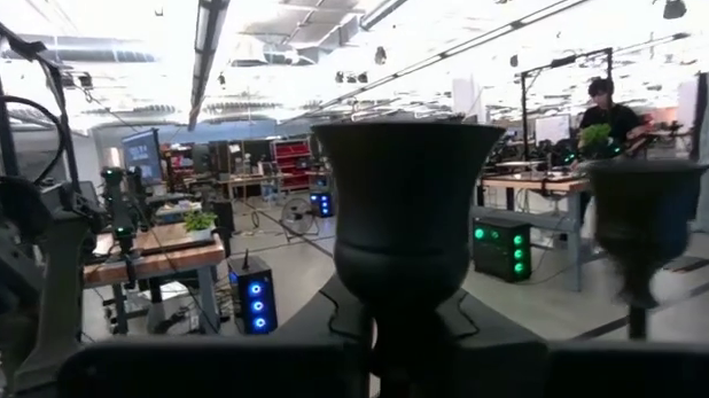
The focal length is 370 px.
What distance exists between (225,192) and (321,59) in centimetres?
239.5

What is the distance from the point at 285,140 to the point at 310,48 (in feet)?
4.434

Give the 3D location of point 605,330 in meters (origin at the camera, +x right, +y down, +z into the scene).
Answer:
(1.492, 0.786, 2.218)

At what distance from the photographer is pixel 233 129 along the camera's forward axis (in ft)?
17.384

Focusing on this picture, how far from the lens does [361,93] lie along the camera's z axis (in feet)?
17.502

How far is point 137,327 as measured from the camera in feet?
8.309

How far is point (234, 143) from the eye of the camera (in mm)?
5405

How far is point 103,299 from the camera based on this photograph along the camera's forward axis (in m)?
2.909

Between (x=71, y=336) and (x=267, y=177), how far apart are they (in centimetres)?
529.1

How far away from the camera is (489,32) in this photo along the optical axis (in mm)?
4601

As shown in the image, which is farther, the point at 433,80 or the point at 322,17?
the point at 433,80

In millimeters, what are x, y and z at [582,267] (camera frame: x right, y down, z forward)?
(1801, 545, 2950)

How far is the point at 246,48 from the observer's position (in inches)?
196.23

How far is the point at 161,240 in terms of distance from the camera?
5.761 ft

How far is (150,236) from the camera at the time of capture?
1816 mm

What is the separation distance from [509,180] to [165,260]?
104.87 inches

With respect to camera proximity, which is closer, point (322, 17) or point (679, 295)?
point (679, 295)

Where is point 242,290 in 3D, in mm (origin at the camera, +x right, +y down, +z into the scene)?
(-737, 603, 2438)

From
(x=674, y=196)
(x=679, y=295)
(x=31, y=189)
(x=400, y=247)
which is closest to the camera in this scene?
(x=400, y=247)

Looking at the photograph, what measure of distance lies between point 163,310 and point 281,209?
331.8 centimetres

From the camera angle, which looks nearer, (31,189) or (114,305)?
(31,189)

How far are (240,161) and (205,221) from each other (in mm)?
3778

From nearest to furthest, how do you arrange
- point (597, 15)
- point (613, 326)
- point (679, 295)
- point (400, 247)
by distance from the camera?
point (400, 247) < point (613, 326) < point (679, 295) < point (597, 15)
